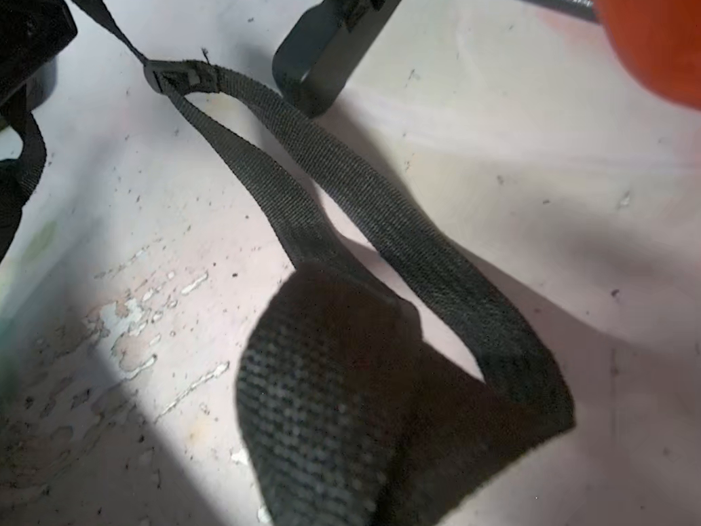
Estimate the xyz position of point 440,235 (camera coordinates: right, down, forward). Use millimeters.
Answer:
(38, -11, 198)

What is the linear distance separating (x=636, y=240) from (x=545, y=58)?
9.0 centimetres

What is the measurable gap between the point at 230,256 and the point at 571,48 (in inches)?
7.29

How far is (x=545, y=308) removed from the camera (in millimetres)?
178

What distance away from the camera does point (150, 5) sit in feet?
1.055

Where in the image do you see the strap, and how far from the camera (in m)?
(309,159), 0.207 m

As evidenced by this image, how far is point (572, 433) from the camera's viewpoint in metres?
0.163

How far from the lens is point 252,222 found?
23.0 cm

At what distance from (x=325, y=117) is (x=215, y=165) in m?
0.066

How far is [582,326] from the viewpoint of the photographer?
0.567 feet

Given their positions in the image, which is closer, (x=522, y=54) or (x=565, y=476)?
(x=565, y=476)

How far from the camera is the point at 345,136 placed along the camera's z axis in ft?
0.762

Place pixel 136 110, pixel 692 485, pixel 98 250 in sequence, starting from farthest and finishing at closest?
pixel 136 110 > pixel 98 250 > pixel 692 485

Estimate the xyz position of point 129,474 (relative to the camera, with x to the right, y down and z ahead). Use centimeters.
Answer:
(-10.0, 8.9, 20.5)

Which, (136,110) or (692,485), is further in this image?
(136,110)

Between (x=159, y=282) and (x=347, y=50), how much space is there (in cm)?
14.9

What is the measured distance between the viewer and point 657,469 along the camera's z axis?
153mm

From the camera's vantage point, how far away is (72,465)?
0.214 m

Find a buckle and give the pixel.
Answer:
(176, 73)
